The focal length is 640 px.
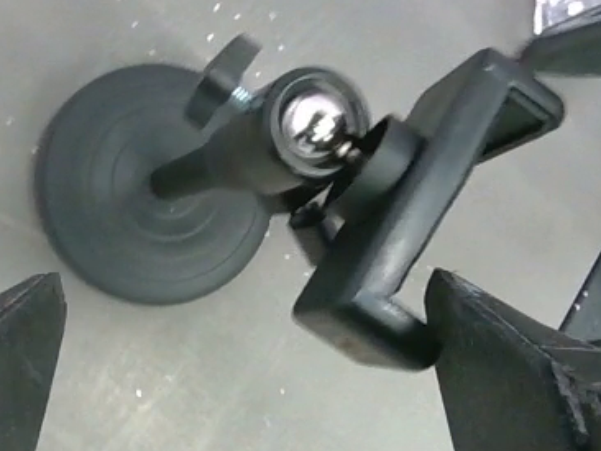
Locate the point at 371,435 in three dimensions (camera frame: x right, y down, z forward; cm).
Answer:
(3.7, 11.2, 34.9)

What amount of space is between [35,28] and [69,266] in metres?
0.109

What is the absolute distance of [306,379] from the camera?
0.333 m

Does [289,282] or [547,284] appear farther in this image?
[547,284]

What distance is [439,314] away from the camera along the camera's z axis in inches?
5.58

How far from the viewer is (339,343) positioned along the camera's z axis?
138 mm

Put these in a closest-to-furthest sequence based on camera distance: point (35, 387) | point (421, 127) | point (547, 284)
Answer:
point (35, 387)
point (421, 127)
point (547, 284)

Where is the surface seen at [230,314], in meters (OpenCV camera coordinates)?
(-0.035, 0.044, 0.316)

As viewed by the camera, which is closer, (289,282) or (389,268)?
(389,268)

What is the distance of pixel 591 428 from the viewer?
0.082 metres

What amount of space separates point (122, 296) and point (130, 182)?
0.051 meters

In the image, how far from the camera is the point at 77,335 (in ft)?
0.934

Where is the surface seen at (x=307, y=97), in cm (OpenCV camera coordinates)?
(0.1, -2.8, 14.2)

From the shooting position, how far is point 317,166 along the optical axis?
0.464 ft

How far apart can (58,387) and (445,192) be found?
0.217 meters

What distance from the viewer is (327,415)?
33.8cm

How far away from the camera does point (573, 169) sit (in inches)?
16.27

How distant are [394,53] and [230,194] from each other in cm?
13.1

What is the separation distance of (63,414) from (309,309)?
193mm

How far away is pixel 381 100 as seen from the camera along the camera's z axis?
1.165 ft

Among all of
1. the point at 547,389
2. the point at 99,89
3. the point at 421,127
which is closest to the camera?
the point at 547,389

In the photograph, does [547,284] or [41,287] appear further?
[547,284]

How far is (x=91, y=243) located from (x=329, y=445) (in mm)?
163
